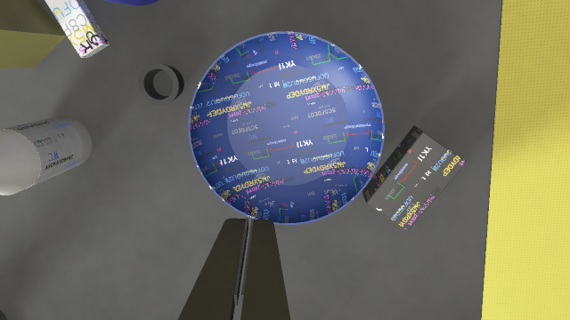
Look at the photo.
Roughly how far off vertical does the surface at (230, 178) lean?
About 45 deg.
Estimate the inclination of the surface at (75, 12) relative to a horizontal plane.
About 0 deg.
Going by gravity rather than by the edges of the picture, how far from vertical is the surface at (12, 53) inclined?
About 0 deg.
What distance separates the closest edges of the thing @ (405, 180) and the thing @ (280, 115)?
About 0.6 inches.
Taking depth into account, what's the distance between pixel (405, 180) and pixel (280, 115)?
About 4.9 inches.
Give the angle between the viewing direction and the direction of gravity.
About 16 deg.
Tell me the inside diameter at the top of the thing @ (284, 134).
About 6.4 inches.
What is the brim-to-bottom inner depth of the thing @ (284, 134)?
About 1.3 inches.
